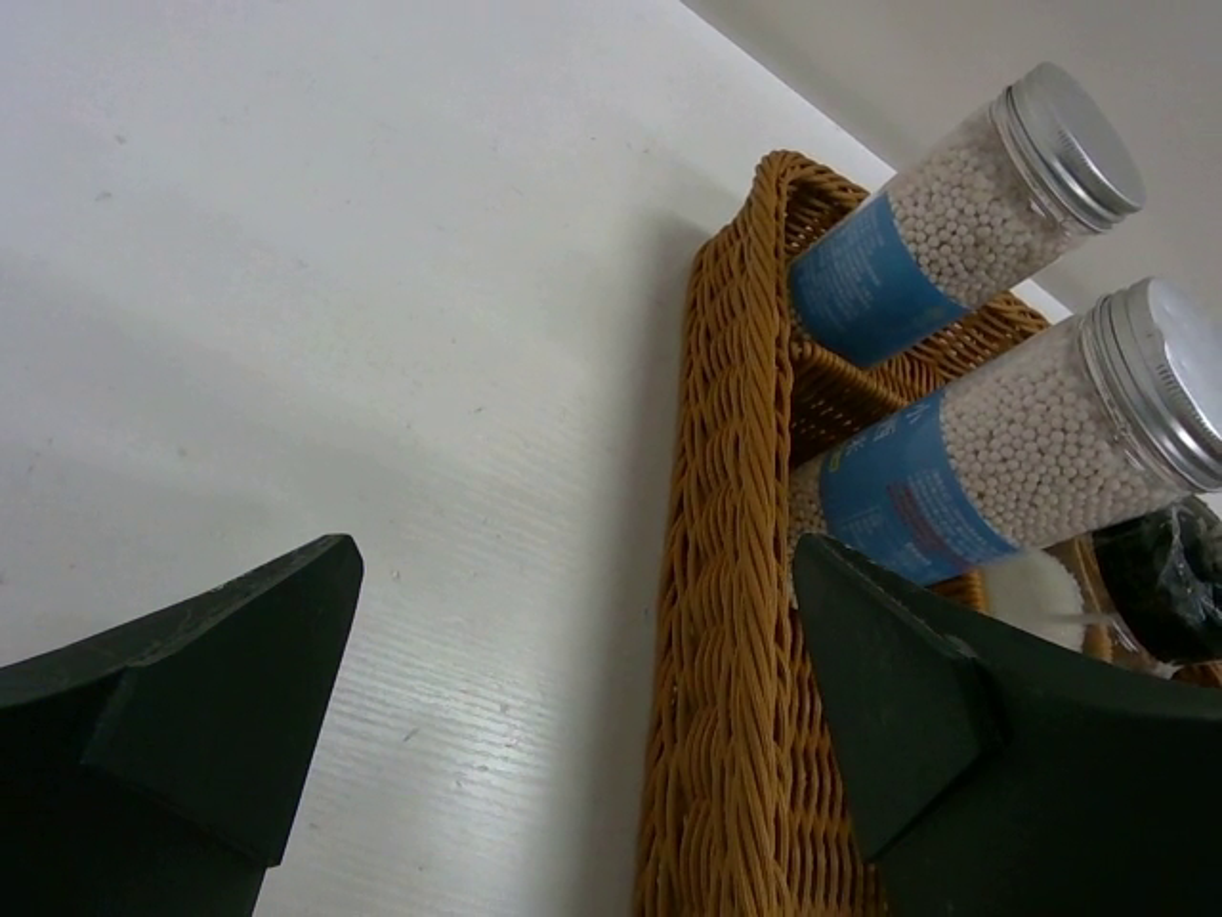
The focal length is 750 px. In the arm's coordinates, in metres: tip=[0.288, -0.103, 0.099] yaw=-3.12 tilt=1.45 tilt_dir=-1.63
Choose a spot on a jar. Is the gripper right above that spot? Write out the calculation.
Jar: pixel (1033, 176)
Going straight down, the gripper lands at: (415, 663)
Offset right in the image ~ 0.126 m
Offset up in the image ~ 0.134 m
Image right, in the arm's axes = (cos(yaw), sin(yaw)) = (cos(-3.12), sin(-3.12)) = (-1.000, -0.022)
Image up, in the arm's axes = (-sin(yaw), cos(yaw)) = (0.022, -1.000)
Move = offset right * image right + offset up * image up = 0.126 * (-1.000, -0.022) + 0.134 * (0.022, -1.000) = (-0.123, -0.137) m
New position = tip + move = (0.288, -0.103) + (-0.123, -0.137) = (0.165, -0.240) m
Length of the move = sqrt((-0.123)**2 + (-0.137)**2) = 0.184 m
Lined up (within 0.02 m)? 0.184 >= 0.02, so no
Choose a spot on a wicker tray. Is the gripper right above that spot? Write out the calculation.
Wicker tray: pixel (745, 822)
Going straight down, the gripper lands at: (415, 663)
Offset right in the image ~ 0.067 m
Offset up in the image ~ -0.043 m
Image right, in the arm's axes = (cos(yaw), sin(yaw)) = (cos(-3.12), sin(-3.12)) = (-1.000, -0.022)
Image up, in the arm's axes = (-sin(yaw), cos(yaw)) = (0.022, -1.000)
Move = offset right * image right + offset up * image up = 0.067 * (-1.000, -0.022) + (-0.043) * (0.022, -1.000) = (-0.068, 0.042) m
New position = tip + move = (0.288, -0.103) + (-0.068, 0.042) = (0.220, -0.061) m
Length of the move = sqrt((-0.068)**2 + 0.042**2) = 0.080 m
Lined up (within 0.02 m)? 0.080 >= 0.02, so no
